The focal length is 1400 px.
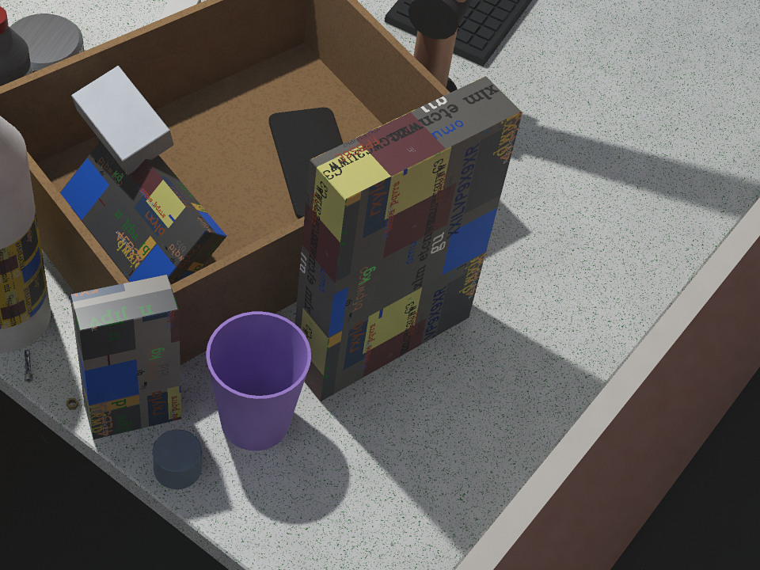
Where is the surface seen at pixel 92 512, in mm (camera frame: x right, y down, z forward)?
(-402, 318, 1961)

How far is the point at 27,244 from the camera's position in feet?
4.022

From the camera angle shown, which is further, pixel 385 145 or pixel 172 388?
pixel 172 388

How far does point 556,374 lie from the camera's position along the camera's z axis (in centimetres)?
137.0

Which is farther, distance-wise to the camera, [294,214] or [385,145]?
[294,214]

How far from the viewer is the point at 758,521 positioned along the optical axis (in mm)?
2060

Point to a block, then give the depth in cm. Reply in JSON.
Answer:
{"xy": [123, 119], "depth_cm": 134.7}

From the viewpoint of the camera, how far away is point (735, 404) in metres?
2.179

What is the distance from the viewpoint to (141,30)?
1424mm

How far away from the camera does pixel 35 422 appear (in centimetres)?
203.7

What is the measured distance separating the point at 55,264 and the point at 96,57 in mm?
211

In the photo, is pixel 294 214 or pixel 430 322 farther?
pixel 294 214

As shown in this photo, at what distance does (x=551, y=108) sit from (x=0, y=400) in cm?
95.6

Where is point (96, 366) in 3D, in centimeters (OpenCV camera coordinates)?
(-23.9, 6.8, 118.3)

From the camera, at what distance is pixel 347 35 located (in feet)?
4.967

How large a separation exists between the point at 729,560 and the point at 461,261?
0.937 meters

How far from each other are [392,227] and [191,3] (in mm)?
527

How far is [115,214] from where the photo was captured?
53.91 inches
